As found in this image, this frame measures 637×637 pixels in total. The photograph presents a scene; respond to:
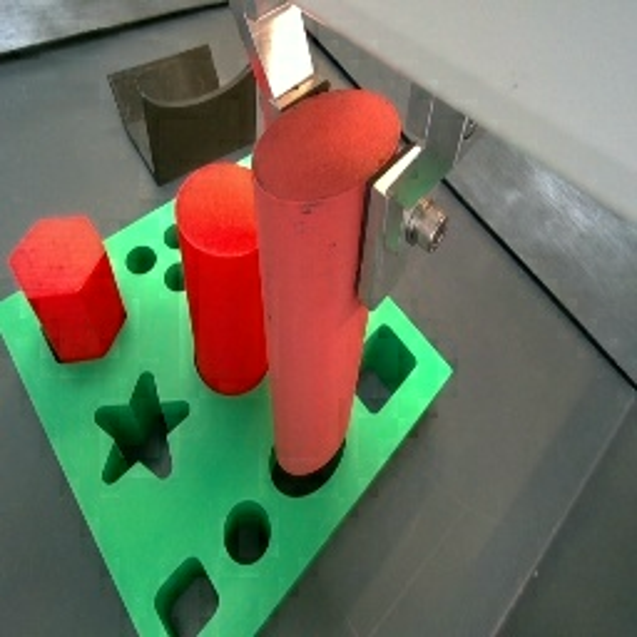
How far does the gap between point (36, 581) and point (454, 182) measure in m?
0.467

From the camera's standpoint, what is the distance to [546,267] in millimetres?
405

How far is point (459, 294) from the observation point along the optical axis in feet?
1.278

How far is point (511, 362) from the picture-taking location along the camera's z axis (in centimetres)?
36.2

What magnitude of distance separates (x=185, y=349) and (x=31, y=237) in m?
0.102

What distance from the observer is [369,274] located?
0.138 metres

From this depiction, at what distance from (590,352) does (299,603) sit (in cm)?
33.2

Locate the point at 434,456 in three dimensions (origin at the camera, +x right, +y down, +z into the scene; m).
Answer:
(0.098, 0.081, 0.310)

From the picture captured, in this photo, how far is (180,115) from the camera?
370 millimetres

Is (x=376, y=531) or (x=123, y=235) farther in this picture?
(x=123, y=235)

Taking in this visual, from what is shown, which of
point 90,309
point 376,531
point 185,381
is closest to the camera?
point 90,309

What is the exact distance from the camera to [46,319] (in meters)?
0.223

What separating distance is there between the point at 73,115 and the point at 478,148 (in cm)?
45.7

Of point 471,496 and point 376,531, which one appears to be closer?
point 376,531

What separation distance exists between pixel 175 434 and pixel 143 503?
0.113 feet

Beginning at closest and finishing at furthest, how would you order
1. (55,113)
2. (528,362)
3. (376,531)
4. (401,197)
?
(401,197) < (376,531) < (528,362) < (55,113)

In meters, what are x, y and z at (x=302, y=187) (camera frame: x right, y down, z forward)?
(-0.003, -0.031, 0.121)

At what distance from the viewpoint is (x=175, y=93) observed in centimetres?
44.7

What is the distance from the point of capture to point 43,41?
1.518ft

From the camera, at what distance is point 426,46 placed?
0.244 ft

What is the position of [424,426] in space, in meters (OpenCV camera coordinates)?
(0.093, 0.065, 0.321)

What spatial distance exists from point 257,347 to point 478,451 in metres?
0.202

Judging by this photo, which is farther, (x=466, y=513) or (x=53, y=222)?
(x=466, y=513)
